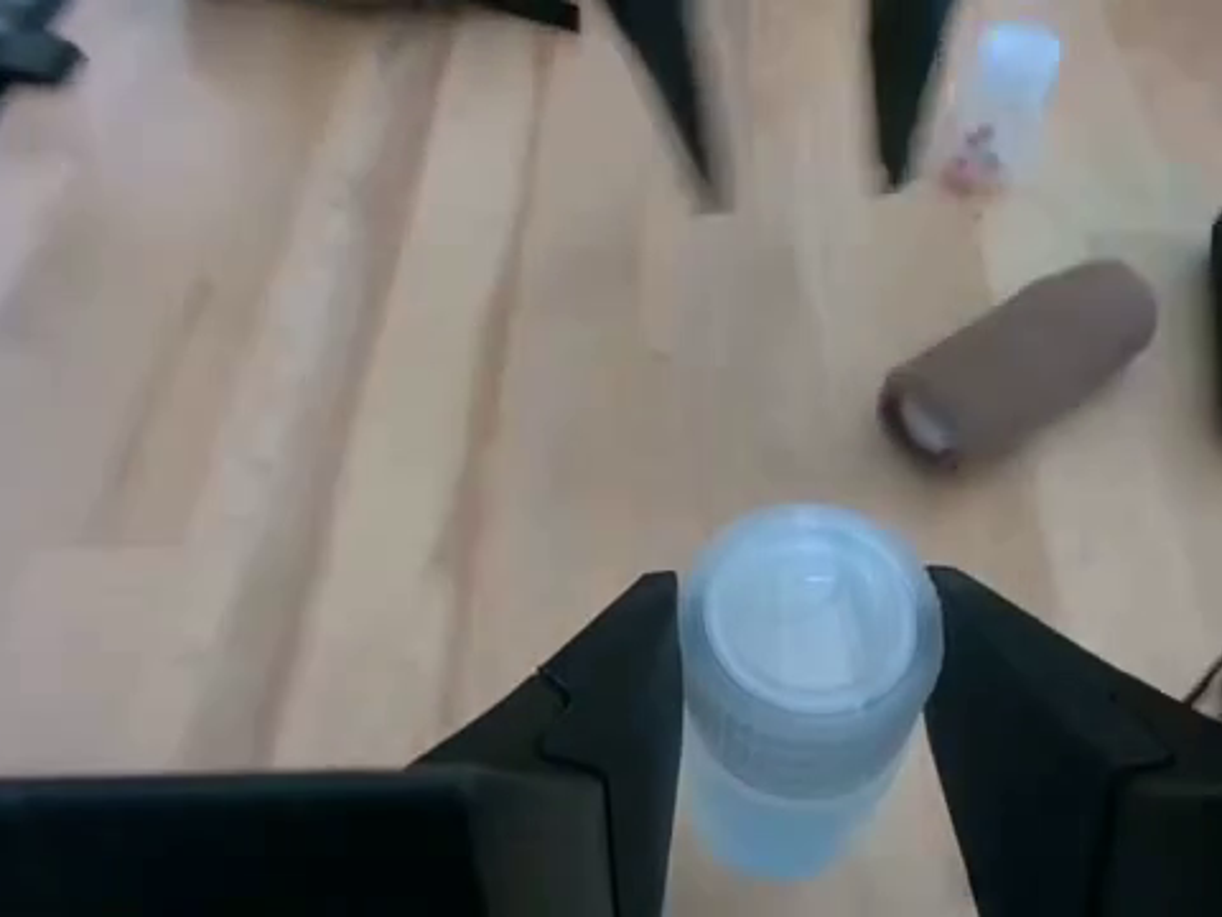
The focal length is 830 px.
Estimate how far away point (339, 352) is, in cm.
29.7
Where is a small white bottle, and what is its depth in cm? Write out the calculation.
Location: (1009, 75)
Endpoints: (954, 96), (1042, 120)
Apparent size = √((1042 - 954)² + (120 - 96)²) = 91 px
Real size ≈ 3.6 cm
Depth = focal length × real size / apparent size = 830 × 3.6 / 91 = 32.8 cm
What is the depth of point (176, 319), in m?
0.301
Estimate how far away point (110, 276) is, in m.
0.309
